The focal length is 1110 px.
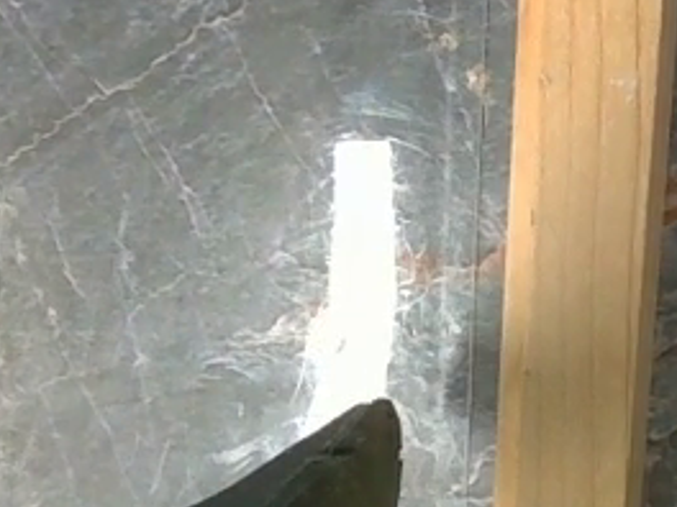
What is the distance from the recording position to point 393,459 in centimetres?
14.8

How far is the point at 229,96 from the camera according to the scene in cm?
17.4

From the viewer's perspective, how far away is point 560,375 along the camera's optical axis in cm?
14.5

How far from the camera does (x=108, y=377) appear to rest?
0.189 meters

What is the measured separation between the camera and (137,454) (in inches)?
7.46

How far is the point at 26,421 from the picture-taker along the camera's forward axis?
0.197 metres

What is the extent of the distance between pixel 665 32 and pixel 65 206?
9.9cm

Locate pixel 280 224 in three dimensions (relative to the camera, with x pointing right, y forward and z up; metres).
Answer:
(-0.008, 0.173, 0.004)

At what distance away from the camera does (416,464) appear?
0.555 feet

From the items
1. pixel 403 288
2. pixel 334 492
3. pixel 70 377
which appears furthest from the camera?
pixel 70 377

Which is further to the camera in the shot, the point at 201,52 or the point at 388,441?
the point at 201,52

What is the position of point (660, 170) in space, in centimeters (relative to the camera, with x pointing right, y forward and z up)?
(4.1, 13.9, 1.1)

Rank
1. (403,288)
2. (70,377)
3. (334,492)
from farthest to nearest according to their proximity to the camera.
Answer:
(70,377) → (403,288) → (334,492)

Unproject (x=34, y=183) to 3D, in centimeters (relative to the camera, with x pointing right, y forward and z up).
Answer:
(-4.5, 19.0, 1.1)

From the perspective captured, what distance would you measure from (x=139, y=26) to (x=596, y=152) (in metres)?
0.075

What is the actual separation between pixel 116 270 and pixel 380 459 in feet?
0.208

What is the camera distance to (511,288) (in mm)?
151

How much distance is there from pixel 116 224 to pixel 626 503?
9.0 cm

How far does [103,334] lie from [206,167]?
33 mm

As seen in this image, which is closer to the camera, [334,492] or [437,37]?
[334,492]

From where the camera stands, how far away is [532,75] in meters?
0.143
